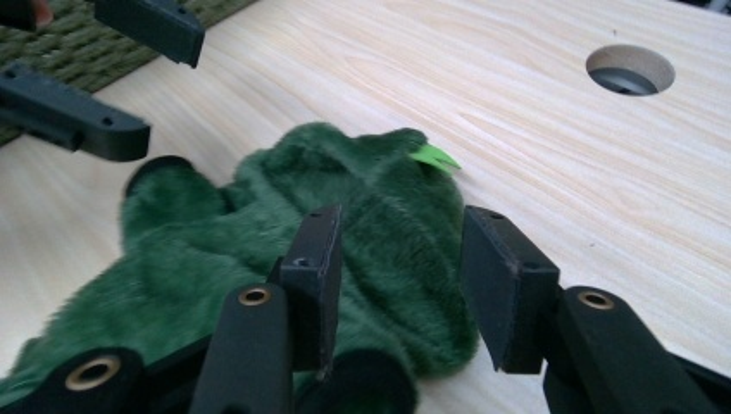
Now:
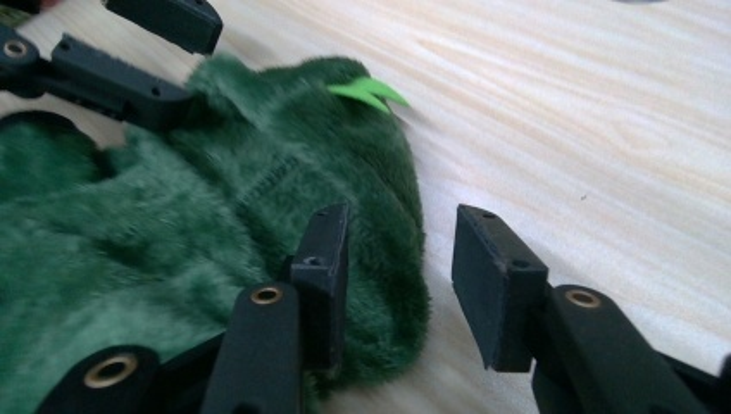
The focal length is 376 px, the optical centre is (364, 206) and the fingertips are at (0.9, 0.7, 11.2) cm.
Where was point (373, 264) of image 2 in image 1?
[433, 288]
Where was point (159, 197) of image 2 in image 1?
[274, 228]
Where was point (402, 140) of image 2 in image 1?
[458, 195]
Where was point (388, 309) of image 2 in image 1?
[447, 322]
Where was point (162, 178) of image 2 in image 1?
[275, 214]
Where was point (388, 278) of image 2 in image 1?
[446, 299]
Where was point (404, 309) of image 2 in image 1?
[463, 321]
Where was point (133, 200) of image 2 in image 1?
[257, 230]
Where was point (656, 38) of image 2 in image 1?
[644, 124]
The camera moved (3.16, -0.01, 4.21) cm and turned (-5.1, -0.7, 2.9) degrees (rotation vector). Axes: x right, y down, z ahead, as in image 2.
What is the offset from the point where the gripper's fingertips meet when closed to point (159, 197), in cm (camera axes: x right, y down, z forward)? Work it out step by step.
In image 1: (274, 228)
Lens distortion: small
With the camera's turn undone = (274, 228) rotated by (5.1, 0.7, -2.9) degrees = (279, 199)
Shift in x = 279 − 159 = 120 px
Pixels from centre = 279 − 364 = -85 px
Depth = (focal length × move right − pixels from centre × move ahead) ÷ shift = (376 × 3.16 − (-85) × 4.21) ÷ 120 = (1188.16 − (-357.85)) ÷ 120 = 1546.01 ÷ 120 = 12.9 cm
Right of the camera = (x − centre x) × depth ÷ focal length = (159 − 364) × 12.9 ÷ 376 = -7.0 cm
Down from the camera = (y − centre y) × depth ÷ focal length = (197 − 206) × 12.9 ÷ 376 = -0.3 cm
From the fingertips = (right, down, depth) − fingertips = (-7.0, -0.3, 12.9) − (0.9, 0.7, 11.2) = (-7.9, -1.0, 1.7) cm
Between the fingers? no
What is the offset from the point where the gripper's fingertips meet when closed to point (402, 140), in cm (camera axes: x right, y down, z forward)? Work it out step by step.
In image 1: (458, 195)
Lens distortion: small
With the camera's turn undone = (458, 195) rotated by (5.1, 0.7, -2.9) degrees = (462, 156)
Shift in x = 462 − 402 = 60 px
Pixels from centre = 462 − 364 = 98 px
Depth = (focal length × move right − pixels from centre × move ahead) ÷ shift = (376 × 3.16 − 98 × 4.21) ÷ 60 = (1188.16 − 412.58) ÷ 60 = 775.58 ÷ 60 = 12.9 cm
Right of the camera = (x − centre x) × depth ÷ focal length = (402 − 364) × 12.9 ÷ 376 = 1.3 cm
Down from the camera = (y − centre y) × depth ÷ focal length = (140 − 206) × 12.9 ÷ 376 = -2.3 cm
From the fingertips = (right, down, depth) − fingertips = (1.3, -2.3, 12.9) − (0.9, 0.7, 11.2) = (0.4, -3.0, 1.7) cm
Between the fingers? no
